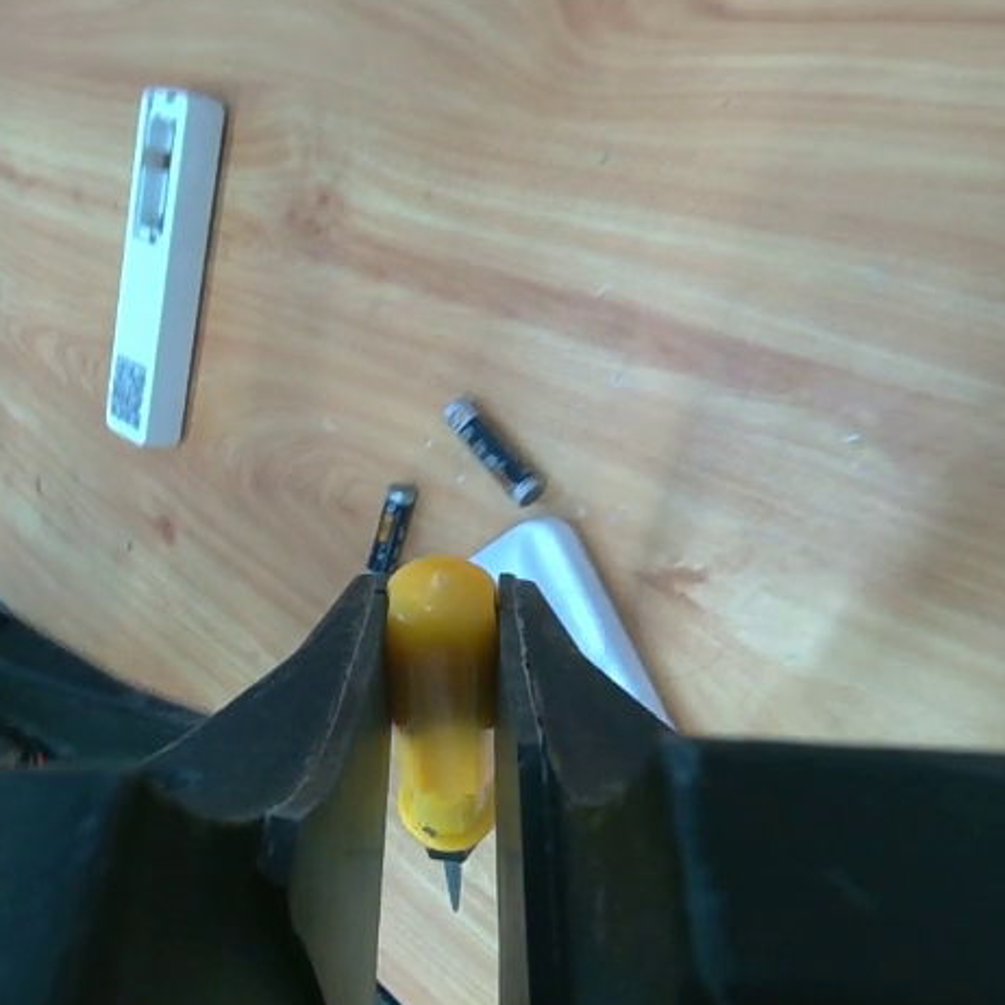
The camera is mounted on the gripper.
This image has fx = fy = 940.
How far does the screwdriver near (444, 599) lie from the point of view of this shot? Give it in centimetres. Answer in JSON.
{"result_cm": 12.7}
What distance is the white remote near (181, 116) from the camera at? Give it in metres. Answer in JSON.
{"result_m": 0.376}
